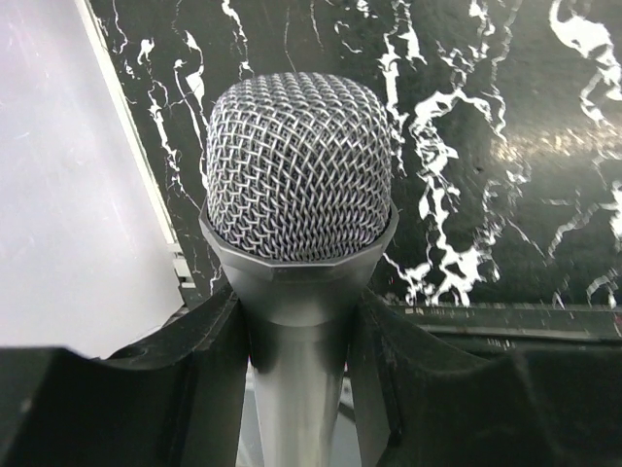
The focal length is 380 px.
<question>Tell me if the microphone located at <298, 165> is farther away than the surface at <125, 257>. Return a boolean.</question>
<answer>False</answer>
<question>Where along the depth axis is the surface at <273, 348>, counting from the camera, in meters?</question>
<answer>0.109 m</answer>
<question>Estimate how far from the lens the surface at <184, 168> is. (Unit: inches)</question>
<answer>12.9 in</answer>
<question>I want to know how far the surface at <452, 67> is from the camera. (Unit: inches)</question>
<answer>8.9 in</answer>
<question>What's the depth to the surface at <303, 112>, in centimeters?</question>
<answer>8.1 cm</answer>
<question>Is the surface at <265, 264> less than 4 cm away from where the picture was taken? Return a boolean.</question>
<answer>False</answer>
